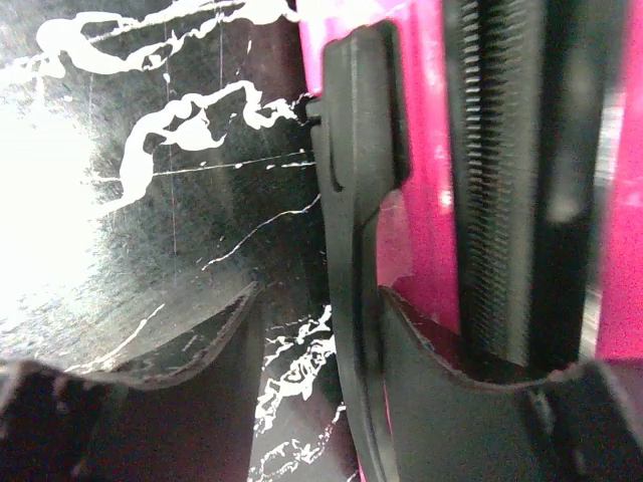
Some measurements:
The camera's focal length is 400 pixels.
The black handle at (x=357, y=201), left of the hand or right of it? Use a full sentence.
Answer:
In this image, the black handle at (x=357, y=201) sits on the gripper's right.
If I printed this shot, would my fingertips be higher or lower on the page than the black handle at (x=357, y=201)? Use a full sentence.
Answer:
The fingertips are lower in the shot.
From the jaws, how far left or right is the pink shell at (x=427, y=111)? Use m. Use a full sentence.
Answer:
Measured sideways from the fingers, the position of the pink shell at (x=427, y=111) is 0.030 meters to the right.
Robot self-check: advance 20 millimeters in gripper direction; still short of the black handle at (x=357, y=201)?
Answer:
No
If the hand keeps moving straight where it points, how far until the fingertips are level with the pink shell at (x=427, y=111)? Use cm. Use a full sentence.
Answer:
The pink shell at (x=427, y=111) lies ahead of the gripper tips, along the gripper axis, by 1.7 centimeters.
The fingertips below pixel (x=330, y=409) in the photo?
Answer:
No.
